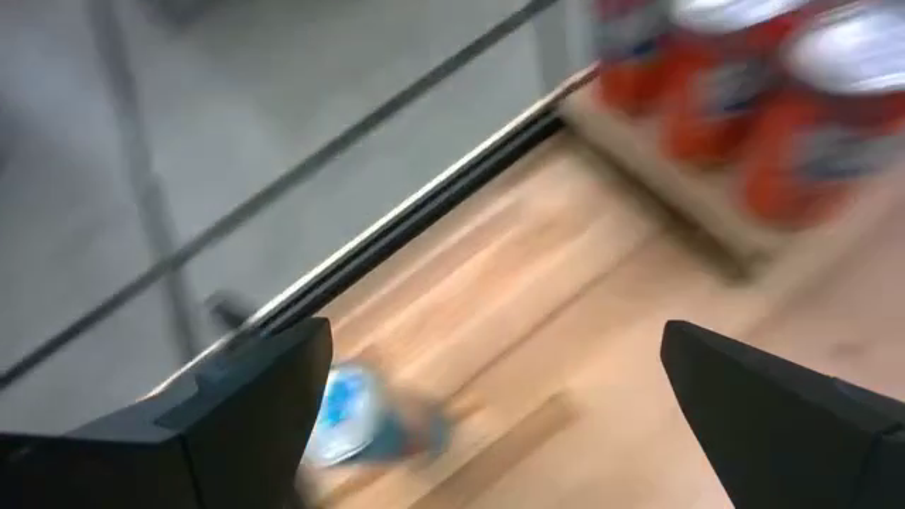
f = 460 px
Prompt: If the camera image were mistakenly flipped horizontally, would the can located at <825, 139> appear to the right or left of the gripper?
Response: left

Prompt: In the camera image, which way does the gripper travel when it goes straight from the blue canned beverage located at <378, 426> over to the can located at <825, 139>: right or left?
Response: right

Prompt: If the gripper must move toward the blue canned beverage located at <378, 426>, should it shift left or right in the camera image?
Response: left

